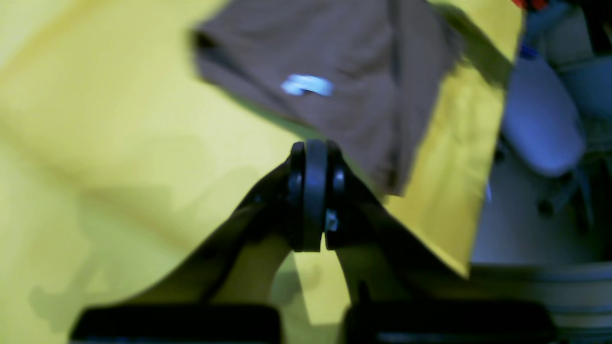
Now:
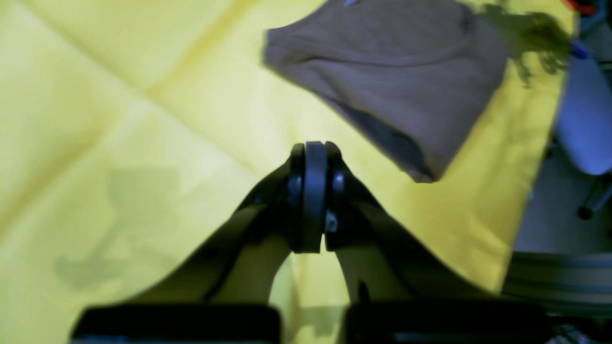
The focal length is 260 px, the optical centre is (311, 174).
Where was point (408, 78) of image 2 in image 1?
[337, 75]
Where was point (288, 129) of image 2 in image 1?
[180, 137]
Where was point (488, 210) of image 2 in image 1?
[439, 224]
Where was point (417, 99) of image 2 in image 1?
[348, 99]
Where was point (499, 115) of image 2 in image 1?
[443, 116]
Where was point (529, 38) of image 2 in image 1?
[469, 36]
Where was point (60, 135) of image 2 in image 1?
out of view
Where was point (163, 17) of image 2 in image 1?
out of view
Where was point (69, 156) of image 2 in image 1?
out of view
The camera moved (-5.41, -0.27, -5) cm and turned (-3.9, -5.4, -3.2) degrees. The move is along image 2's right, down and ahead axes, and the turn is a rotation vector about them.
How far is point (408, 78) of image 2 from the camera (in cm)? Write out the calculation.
In image 1: (337, 75)
Lens distortion: small
Corrected for the turn = (337, 75) rotated by (3.9, 5.4, 3.2) degrees = (369, 55)
Shift in x = 369 - 408 = -39 px
Pixels from centre = 369 - 311 = 58 px
Depth = (focal length * move right - pixels from centre * move ahead) / shift = (260 * (-5.41) - 58 * (-5)) / (-39) = (-1406.6 - (-290)) / (-39) = -1116.6 / (-39) = 28.6 cm
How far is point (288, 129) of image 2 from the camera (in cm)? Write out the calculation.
In image 1: (180, 137)
Lens distortion: small
Corrected for the turn = (180, 137) rotated by (3.9, 5.4, 3.2) degrees = (211, 114)
Shift in x = 211 - 288 = -77 px
Pixels from centre = 211 - 311 = -100 px
Depth = (focal length * move right - pixels from centre * move ahead) / shift = (260 * (-5.41) - (-100) * (-5)) / (-77) = (-1406.6 - 500) / (-77) = -1906.6 / (-77) = 24.8 cm
